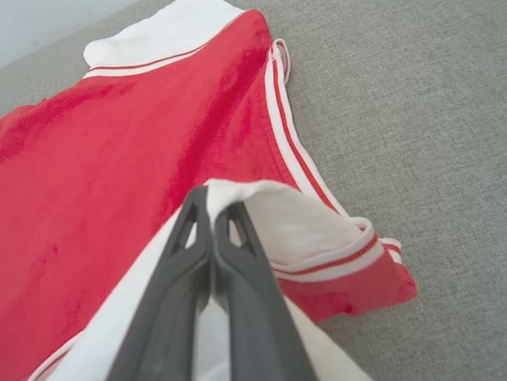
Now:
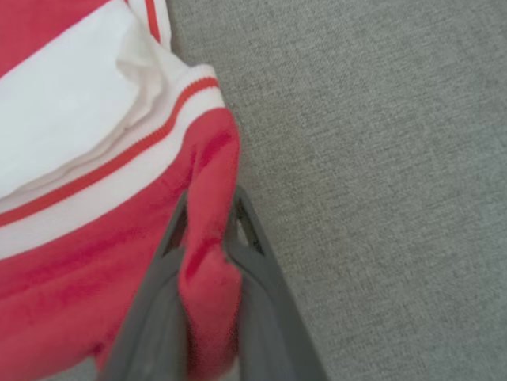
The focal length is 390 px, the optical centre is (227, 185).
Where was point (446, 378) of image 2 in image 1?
out of view
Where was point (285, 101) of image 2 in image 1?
[431, 246]
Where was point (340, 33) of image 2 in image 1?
[471, 197]
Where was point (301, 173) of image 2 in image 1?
[446, 301]
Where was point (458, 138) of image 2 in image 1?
out of view
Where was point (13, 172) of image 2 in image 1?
hidden
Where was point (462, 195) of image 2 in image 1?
out of view
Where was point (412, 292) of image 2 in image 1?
out of view
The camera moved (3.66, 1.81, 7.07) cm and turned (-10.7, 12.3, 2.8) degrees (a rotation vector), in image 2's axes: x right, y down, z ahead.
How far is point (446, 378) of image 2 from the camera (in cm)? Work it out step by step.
In image 1: out of view, so can't triangulate
Estimated depth ≈ 11.6 cm
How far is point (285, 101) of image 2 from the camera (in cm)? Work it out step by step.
In image 1: (431, 246)
Lens distortion: small
With the camera's turn undone = (431, 246) rotated by (10.7, -12.3, -2.8) degrees = (333, 163)
Shift in y = 163 - 101 = 62 px
Pixels from centre = 163 - 185 = -22 px
Depth = (focal length * move down - pixels from centre * move ahead) / shift = (390 * 1.81 - (-22) * 7.07) / 62 = (705.9 - (-155.54)) / 62 = 861.44 / 62 = 13.9 cm
